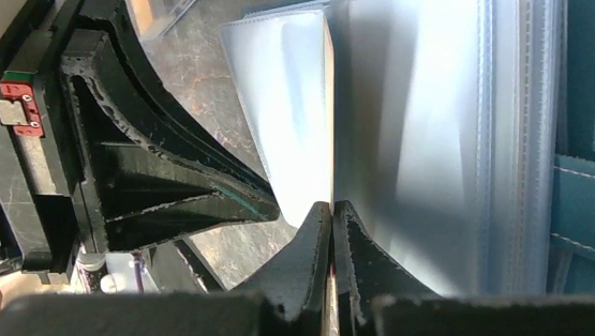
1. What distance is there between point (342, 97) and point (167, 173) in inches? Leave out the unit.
3.4
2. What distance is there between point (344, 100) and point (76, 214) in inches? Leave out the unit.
4.5
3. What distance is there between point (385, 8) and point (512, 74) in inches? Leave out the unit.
1.7
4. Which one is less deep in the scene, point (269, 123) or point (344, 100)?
point (344, 100)
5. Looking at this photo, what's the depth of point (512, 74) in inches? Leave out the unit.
4.0
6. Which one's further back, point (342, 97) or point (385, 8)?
point (342, 97)
